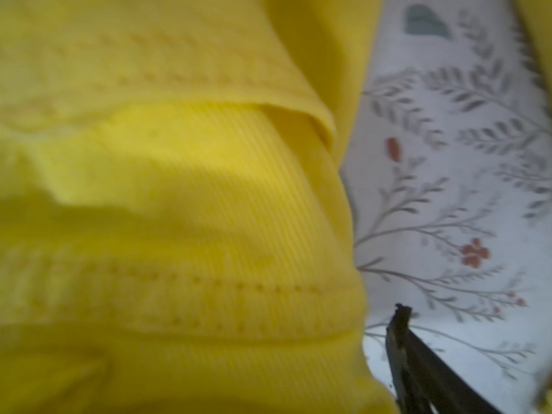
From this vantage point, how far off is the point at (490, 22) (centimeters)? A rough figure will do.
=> 9
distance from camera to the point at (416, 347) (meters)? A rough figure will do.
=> 0.08
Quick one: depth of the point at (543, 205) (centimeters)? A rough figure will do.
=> 11
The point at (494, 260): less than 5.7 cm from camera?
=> no
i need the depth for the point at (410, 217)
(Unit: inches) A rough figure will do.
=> 4
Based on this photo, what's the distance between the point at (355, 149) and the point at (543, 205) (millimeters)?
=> 100
